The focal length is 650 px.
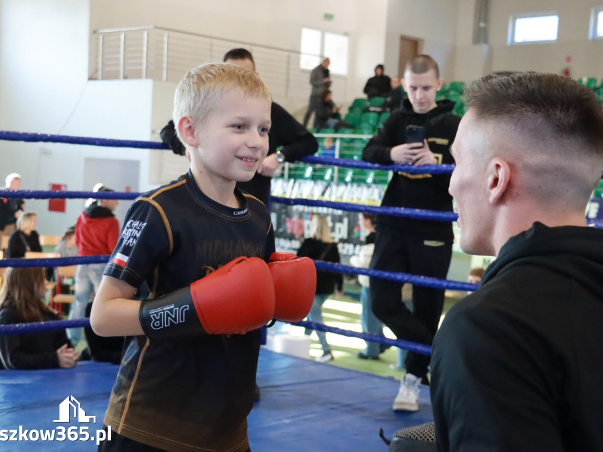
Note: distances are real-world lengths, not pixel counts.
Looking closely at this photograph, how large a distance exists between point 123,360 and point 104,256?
1402 millimetres

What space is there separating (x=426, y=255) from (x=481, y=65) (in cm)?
1306

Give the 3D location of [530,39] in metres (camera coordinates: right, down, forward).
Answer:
(5.11, -4.17, 14.46)

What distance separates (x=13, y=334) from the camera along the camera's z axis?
2.85 metres

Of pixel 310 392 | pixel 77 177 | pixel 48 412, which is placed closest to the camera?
pixel 48 412

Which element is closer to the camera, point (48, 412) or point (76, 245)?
point (48, 412)

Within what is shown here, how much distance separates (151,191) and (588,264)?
1110 millimetres

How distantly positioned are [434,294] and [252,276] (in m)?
1.66

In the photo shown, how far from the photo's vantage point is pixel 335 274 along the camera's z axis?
556cm

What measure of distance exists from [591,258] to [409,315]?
214 centimetres

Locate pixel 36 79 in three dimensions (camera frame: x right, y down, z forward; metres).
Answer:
(-5.29, -2.92, 12.96)

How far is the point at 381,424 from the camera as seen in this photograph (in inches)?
102

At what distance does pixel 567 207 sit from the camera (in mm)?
841

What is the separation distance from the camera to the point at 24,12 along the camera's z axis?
12953 mm

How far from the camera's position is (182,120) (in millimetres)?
1551

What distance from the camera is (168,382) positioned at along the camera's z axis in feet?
4.77

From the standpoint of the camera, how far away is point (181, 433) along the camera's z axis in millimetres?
1435

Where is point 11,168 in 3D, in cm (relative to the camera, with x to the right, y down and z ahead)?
(-603, -119, 1353)

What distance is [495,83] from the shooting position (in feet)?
2.88

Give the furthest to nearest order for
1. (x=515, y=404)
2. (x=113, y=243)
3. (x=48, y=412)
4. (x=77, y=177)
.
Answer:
(x=77, y=177) → (x=113, y=243) → (x=48, y=412) → (x=515, y=404)

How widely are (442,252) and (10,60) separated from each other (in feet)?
42.1

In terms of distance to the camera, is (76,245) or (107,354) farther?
(76,245)

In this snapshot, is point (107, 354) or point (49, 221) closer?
point (107, 354)
